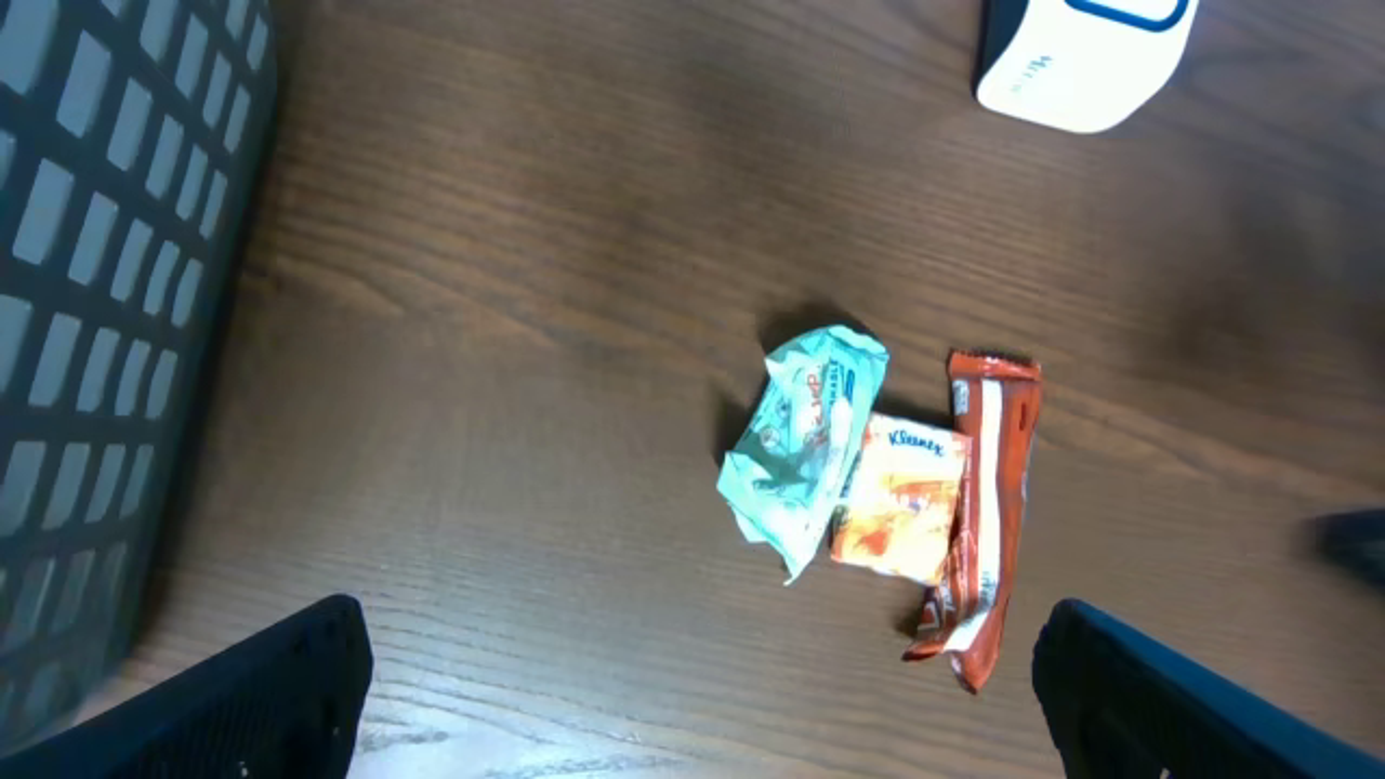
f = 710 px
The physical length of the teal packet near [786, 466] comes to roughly 107 millimeters.
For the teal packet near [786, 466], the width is 49 millimeters.
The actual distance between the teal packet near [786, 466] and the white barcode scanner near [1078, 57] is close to 250 millimeters.
